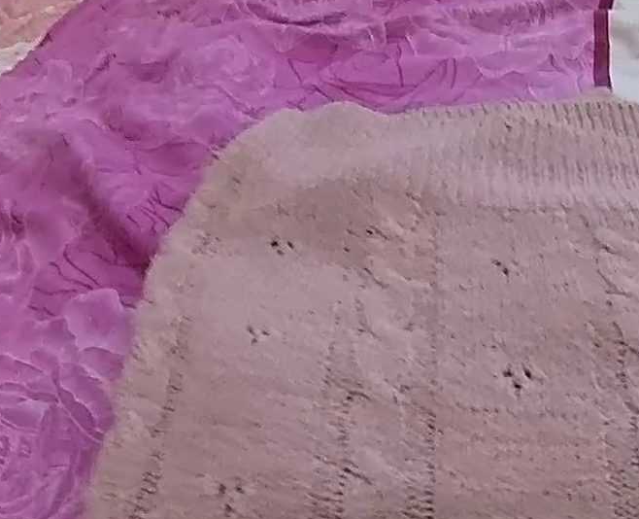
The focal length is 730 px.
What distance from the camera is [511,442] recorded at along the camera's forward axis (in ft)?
0.61

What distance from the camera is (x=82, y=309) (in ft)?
0.91

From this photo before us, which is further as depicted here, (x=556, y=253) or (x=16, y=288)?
(x=16, y=288)

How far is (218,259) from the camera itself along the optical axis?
246 millimetres

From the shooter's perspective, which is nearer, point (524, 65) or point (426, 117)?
point (426, 117)

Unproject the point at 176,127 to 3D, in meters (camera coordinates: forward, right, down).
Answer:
(0.358, -0.074, -0.067)

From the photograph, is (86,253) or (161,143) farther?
(161,143)

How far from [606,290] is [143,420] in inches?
5.86

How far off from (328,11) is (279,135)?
0.20 m

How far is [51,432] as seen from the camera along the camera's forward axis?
23.3cm

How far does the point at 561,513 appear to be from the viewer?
0.554ft

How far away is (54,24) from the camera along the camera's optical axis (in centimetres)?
56.0

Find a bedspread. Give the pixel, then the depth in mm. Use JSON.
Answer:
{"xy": [304, 23], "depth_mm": 457}

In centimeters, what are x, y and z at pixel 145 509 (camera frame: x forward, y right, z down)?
(17.2, -4.6, 6.0)

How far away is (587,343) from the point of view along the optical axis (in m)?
0.21

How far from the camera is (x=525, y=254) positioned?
24.2 centimetres

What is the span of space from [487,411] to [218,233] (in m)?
0.12

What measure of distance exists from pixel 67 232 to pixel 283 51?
17.1 cm
